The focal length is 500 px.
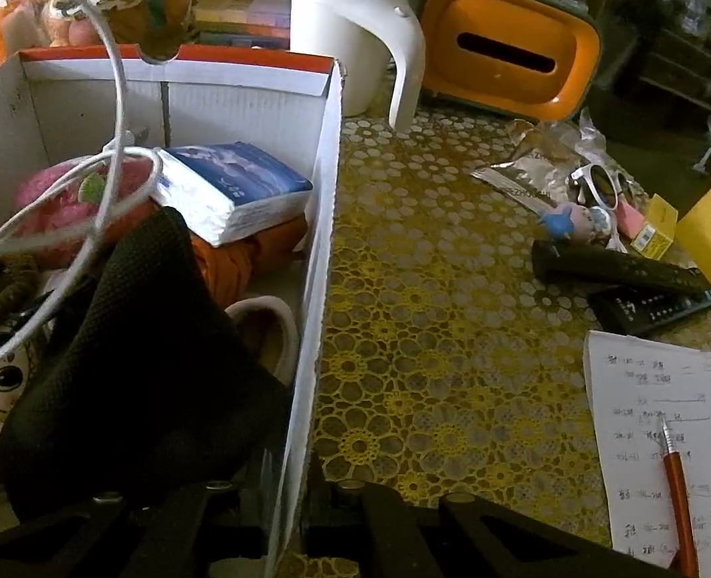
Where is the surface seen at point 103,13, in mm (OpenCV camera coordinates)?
(-233, -280, 393)

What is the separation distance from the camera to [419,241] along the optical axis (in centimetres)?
33.8

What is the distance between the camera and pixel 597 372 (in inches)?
11.19

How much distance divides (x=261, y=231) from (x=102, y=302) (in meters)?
0.102

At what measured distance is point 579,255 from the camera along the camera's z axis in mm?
326

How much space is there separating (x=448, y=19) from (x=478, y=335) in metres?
0.284

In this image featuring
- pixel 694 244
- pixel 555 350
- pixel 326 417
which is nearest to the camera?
pixel 326 417

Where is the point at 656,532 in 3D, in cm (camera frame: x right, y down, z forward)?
(18.3, 13.3, 22.9)

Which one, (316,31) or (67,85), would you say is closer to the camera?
(67,85)

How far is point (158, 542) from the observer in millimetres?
62

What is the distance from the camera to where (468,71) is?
1.429 feet

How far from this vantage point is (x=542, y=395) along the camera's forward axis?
10.85 inches

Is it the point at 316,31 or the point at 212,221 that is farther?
the point at 316,31

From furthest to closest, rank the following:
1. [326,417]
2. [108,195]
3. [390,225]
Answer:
[390,225]
[326,417]
[108,195]

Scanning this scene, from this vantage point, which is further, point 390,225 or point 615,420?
point 390,225

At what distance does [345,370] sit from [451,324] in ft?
0.245

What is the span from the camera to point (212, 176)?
0.212 metres

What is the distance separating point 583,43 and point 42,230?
46.3cm

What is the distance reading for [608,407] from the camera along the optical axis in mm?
274

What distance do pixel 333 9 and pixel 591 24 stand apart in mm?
242

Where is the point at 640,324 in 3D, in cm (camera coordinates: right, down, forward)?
(20.2, 1.9, 31.1)

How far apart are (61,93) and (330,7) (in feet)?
0.674

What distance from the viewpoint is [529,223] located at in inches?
14.85
